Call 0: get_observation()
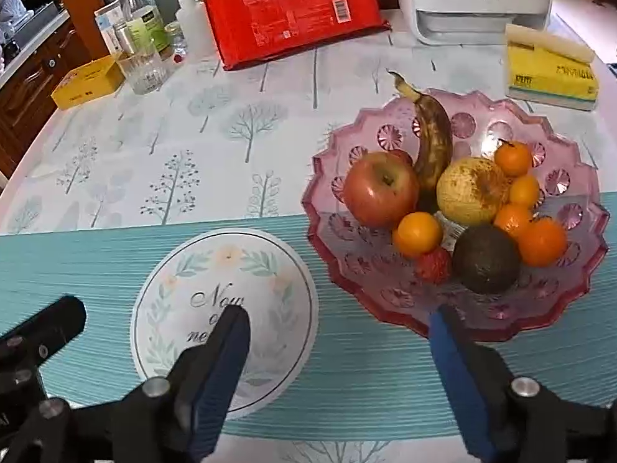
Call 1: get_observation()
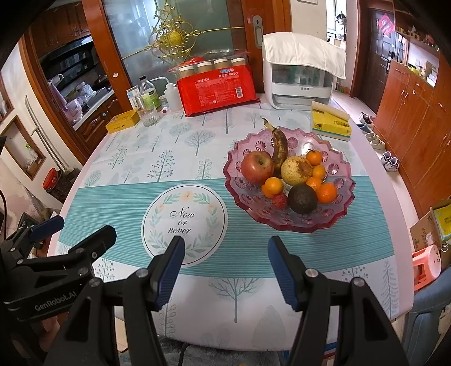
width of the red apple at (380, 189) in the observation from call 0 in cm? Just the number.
6.5

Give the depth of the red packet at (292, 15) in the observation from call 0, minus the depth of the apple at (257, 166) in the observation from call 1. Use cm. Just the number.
24.5

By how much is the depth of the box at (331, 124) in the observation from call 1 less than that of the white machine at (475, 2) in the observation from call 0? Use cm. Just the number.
6.7

